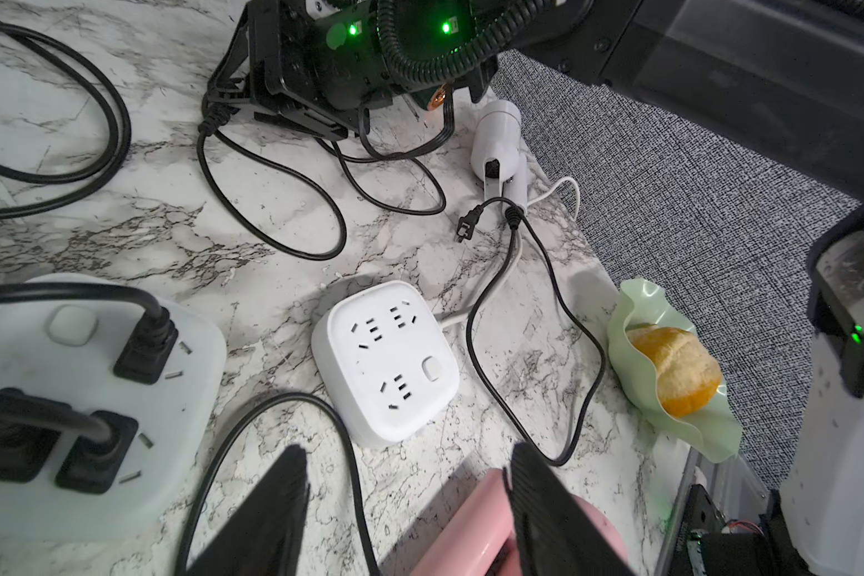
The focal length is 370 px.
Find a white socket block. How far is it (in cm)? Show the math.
Location: (381, 352)
Endpoints: (329, 392), (443, 335)
Span in the image = √((443 − 329)² + (392 − 335)²) = 127 px
Physical span ≈ 9.6 cm
Depth = focal length × physical span / span in the image = 370 × 9.6 / 127 = 28.0 cm
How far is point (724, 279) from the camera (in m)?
0.58
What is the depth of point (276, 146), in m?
0.33
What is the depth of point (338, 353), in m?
0.24
